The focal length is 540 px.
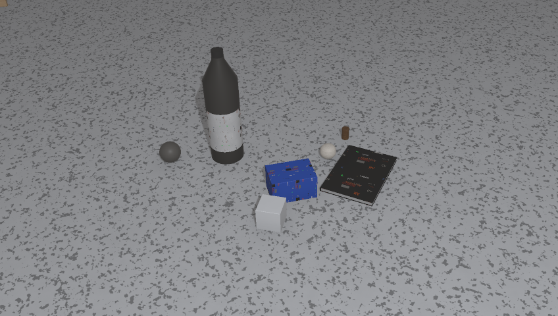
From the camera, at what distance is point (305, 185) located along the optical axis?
1.293m

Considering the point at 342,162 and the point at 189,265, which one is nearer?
the point at 189,265

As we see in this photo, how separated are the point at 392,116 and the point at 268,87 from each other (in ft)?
1.373

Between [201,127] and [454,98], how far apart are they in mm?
780

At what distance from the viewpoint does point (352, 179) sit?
135.7cm

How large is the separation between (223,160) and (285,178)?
224mm

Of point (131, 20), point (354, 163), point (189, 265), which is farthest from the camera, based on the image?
point (131, 20)

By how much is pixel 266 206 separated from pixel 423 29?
3.946 ft

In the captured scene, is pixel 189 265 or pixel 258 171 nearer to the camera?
pixel 189 265

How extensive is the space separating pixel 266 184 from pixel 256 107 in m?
0.377

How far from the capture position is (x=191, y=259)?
117.3cm

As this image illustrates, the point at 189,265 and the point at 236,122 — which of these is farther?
the point at 236,122

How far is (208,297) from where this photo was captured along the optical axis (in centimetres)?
108.9

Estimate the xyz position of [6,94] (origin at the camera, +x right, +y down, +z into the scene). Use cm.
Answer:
(-89.2, -20.8, 177.0)

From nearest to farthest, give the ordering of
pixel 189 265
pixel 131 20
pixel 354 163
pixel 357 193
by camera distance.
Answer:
1. pixel 189 265
2. pixel 357 193
3. pixel 354 163
4. pixel 131 20

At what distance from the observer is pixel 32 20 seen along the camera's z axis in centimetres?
225.9

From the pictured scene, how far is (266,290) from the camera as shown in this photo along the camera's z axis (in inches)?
43.31

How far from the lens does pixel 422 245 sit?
3.898ft

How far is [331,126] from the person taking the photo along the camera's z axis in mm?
1571

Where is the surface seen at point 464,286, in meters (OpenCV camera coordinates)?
(0.375, 0.260, 1.094)

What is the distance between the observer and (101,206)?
4.327 feet

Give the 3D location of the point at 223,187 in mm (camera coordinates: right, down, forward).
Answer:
(-140, 74, 1364)

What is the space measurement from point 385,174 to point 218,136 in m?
0.436
